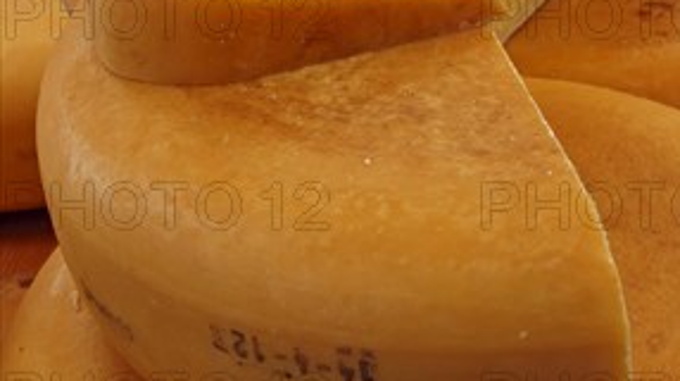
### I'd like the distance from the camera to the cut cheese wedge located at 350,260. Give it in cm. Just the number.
108.6

